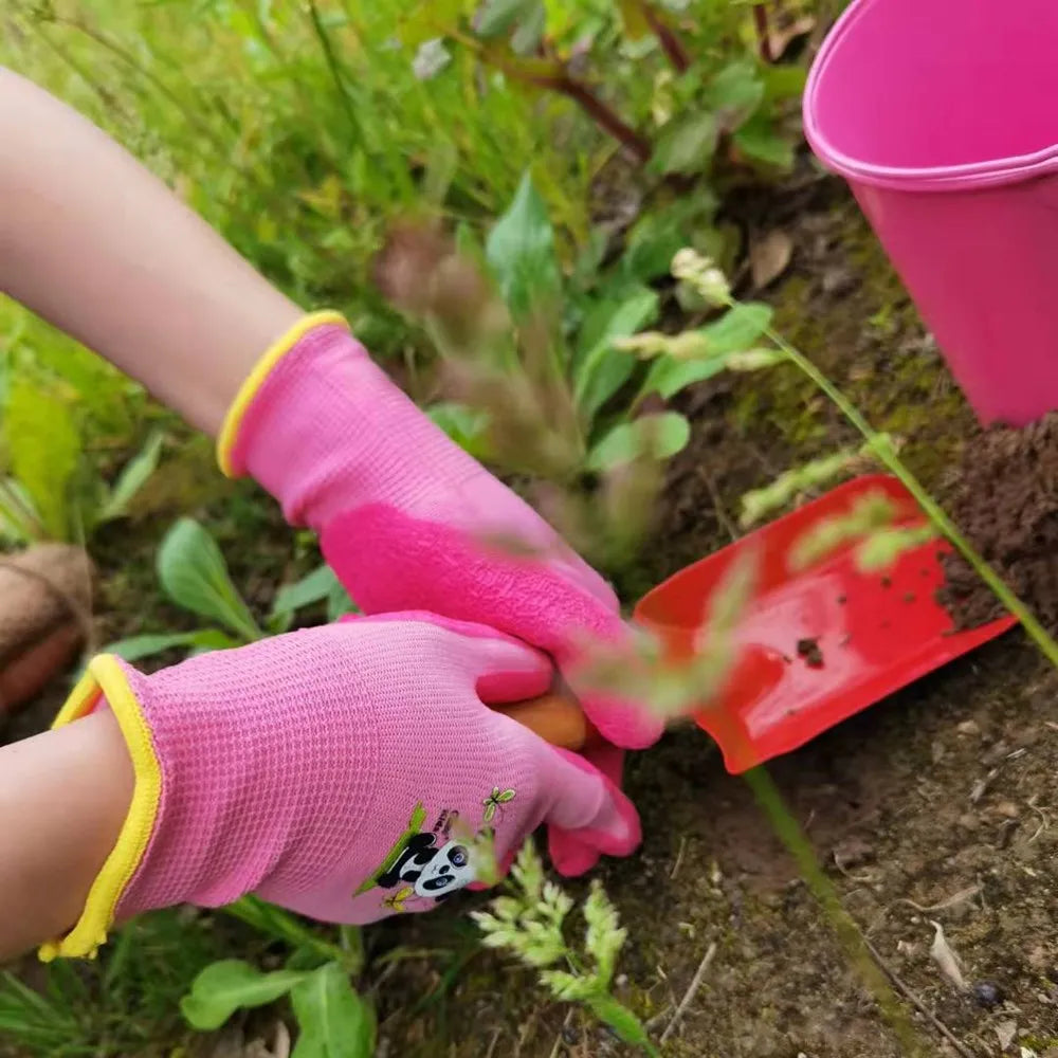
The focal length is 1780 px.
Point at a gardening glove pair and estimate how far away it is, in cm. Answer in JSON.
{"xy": [333, 774], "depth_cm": 47.4}
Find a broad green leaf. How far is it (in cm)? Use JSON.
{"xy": [524, 252], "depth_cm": 62.1}
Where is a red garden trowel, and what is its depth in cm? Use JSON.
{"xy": [801, 632], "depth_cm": 58.2}
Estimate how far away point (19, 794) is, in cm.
44.7
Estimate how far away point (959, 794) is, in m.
0.505
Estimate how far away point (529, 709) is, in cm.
55.4
